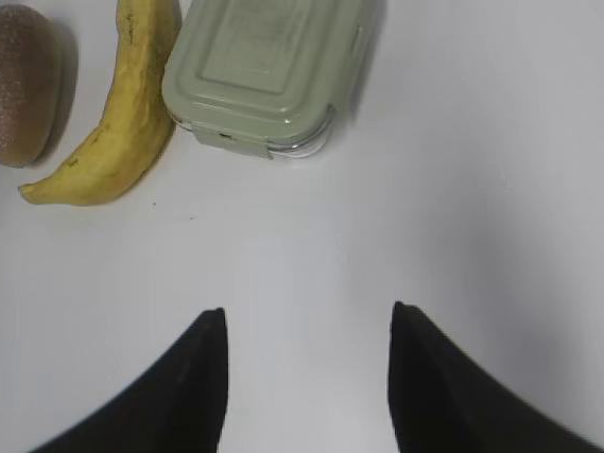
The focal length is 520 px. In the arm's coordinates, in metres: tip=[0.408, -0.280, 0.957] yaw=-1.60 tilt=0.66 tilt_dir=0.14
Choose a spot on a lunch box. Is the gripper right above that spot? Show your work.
Lunch box: at (261, 69)
Where the gripper would land: (344, 350)
Gap right in the picture ~ -0.038 m
Gap up in the picture ~ 0.153 m
Picture right, in the arm's axes = (cos(yaw), sin(yaw)) = (cos(-1.60), sin(-1.60)) = (-0.029, -1.000)
Picture up, in the arm's axes = (-sin(yaw), cos(yaw)) = (1.000, -0.029)
Move = gap right * picture right + gap up * picture up = -0.038 * (-0.029, -1.000) + 0.153 * (1.000, -0.029) = (0.154, 0.034) m
New position = tip + move = (0.408, -0.280) + (0.154, 0.034) = (0.562, -0.246) m
Length of the move = sqrt(0.154**2 + 0.034**2) = 0.158 m
Lined up (within 0.02 m)? 0.158 >= 0.02, so no
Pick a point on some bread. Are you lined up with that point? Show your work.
Bread: at (11, 84)
Where the gripper would land: (344, 350)
Gap right in the picture ~ -0.200 m
Gap up in the picture ~ 0.164 m
Picture right, in the arm's axes = (cos(yaw), sin(yaw)) = (cos(-1.60), sin(-1.60)) = (-0.029, -1.000)
Picture up, in the arm's axes = (-sin(yaw), cos(yaw)) = (1.000, -0.029)
Move = gap right * picture right + gap up * picture up = -0.200 * (-0.029, -1.000) + 0.164 * (1.000, -0.029) = (0.170, 0.195) m
New position = tip + move = (0.408, -0.280) + (0.170, 0.195) = (0.578, -0.085) m
Length of the move = sqrt(0.170**2 + 0.195**2) = 0.259 m
Lined up (within 0.02 m)? 0.259 >= 0.02, so no
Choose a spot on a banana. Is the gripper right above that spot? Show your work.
Banana: at (118, 127)
Where the gripper would land: (344, 350)
Gap right in the picture ~ -0.134 m
Gap up in the picture ~ 0.136 m
Picture right, in the arm's axes = (cos(yaw), sin(yaw)) = (cos(-1.60), sin(-1.60)) = (-0.029, -1.000)
Picture up, in the arm's axes = (-sin(yaw), cos(yaw)) = (1.000, -0.029)
Move = gap right * picture right + gap up * picture up = -0.134 * (-0.029, -1.000) + 0.136 * (1.000, -0.029) = (0.140, 0.130) m
New position = tip + move = (0.408, -0.280) + (0.140, 0.130) = (0.548, -0.150) m
Length of the move = sqrt(0.140**2 + 0.130**2) = 0.191 m
Lined up (within 0.02 m)? 0.191 >= 0.02, so no
